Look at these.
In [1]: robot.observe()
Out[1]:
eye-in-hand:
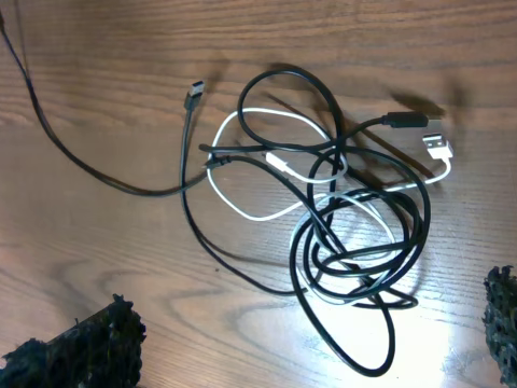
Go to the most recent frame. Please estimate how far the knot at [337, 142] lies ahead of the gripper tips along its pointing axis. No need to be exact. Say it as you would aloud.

Twenty-two centimetres.

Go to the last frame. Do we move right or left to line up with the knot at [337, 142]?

Right.

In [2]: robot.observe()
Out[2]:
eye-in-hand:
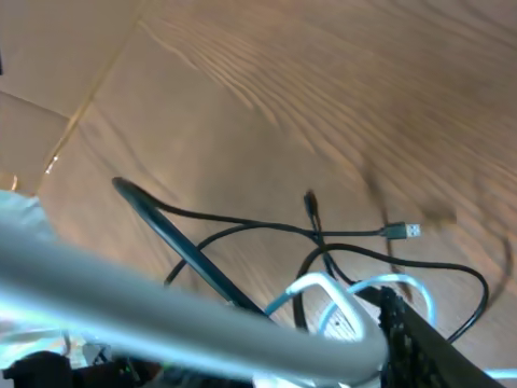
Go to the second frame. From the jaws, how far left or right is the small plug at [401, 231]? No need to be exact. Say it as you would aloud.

Ten centimetres to the right.

